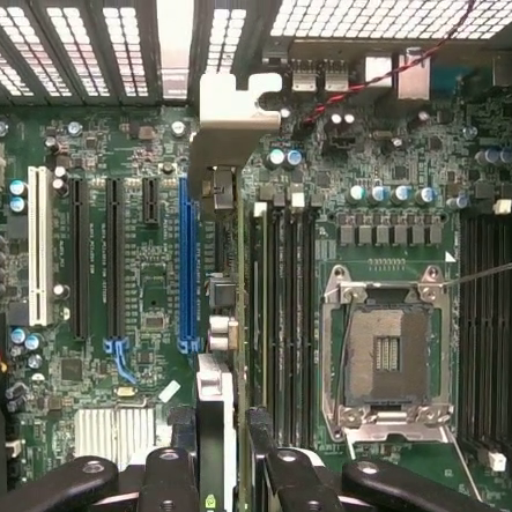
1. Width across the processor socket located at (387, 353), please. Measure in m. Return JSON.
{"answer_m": 0.08}
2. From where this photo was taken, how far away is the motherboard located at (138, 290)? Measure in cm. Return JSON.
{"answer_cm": 26}
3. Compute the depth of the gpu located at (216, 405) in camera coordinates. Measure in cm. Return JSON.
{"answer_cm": 14}
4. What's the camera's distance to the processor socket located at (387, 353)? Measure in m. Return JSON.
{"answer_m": 0.27}
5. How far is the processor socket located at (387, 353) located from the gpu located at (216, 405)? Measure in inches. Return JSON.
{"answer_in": 7}
